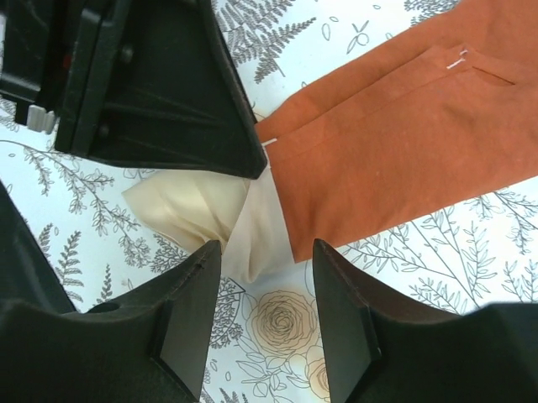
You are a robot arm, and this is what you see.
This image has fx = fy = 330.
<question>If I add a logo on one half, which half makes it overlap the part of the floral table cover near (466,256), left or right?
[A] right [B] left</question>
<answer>A</answer>
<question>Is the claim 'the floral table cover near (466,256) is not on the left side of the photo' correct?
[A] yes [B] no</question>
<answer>A</answer>
